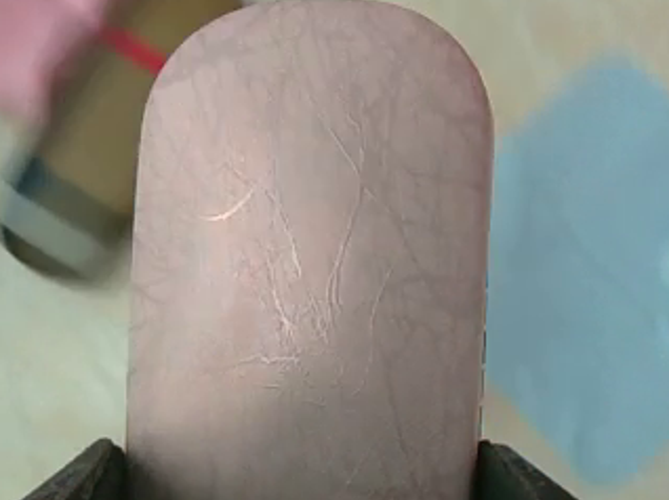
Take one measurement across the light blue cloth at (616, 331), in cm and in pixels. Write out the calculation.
Actual size: about 17.8 cm
Edges: (616, 59), (616, 480)
Apparent size = 480 - 59 = 421 px
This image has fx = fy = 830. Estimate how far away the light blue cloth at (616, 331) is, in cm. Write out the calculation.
Depth = focal length * actual size / apparent size = 830 * 17.8 / 421 = 35.1 cm
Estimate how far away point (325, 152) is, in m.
0.129
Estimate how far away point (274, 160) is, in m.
0.131
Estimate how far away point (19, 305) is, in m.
0.403
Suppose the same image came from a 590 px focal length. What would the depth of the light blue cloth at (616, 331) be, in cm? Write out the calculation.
Depth = focal length * actual size / apparent size = 590 * 17.8 / 421 = 24.9 cm
